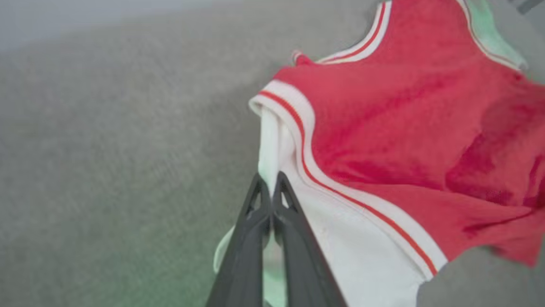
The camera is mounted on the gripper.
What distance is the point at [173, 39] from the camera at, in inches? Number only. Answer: 6.8
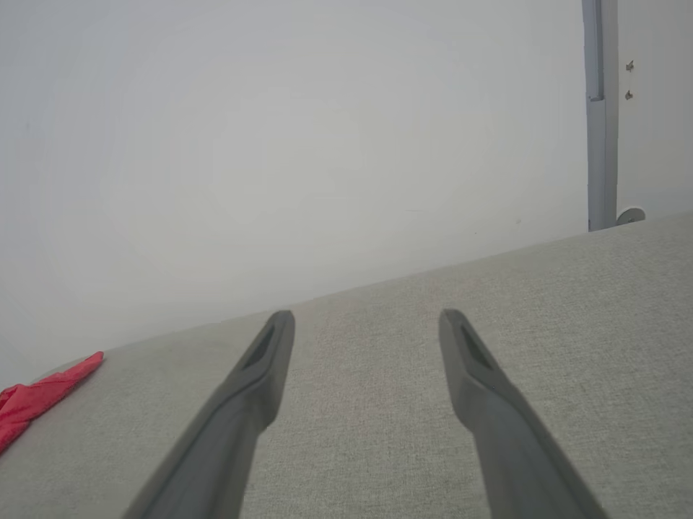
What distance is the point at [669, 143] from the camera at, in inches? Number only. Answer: 18.9
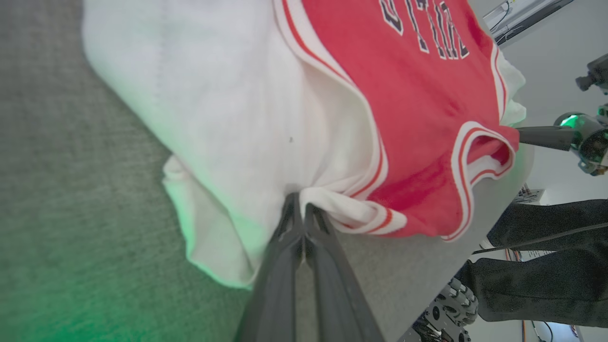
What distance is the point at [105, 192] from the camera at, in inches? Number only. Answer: 2.7
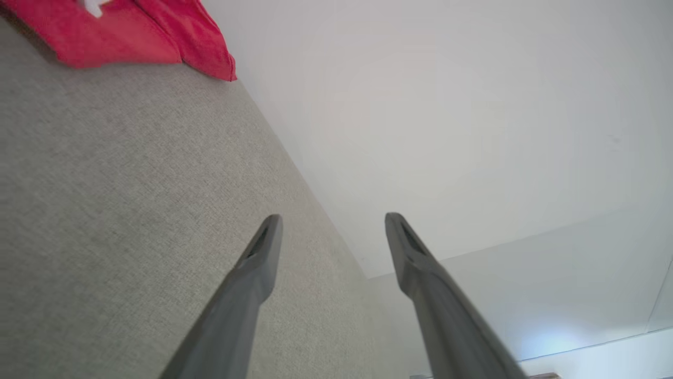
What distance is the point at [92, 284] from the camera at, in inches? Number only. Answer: 5.3
